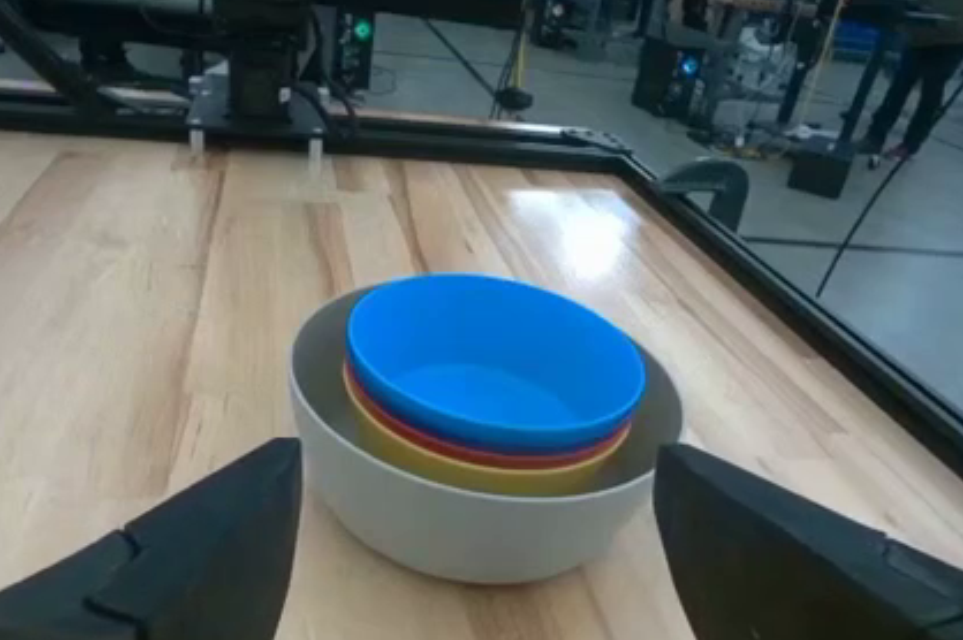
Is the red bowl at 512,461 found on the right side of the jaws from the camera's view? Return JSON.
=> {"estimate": true}
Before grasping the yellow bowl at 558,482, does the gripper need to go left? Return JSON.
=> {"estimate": false}
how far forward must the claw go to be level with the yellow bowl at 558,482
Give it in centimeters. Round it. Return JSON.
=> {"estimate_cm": 13}
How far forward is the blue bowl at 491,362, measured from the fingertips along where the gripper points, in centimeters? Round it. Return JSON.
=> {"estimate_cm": 22}
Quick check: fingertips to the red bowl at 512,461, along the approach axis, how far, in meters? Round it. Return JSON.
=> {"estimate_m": 0.12}
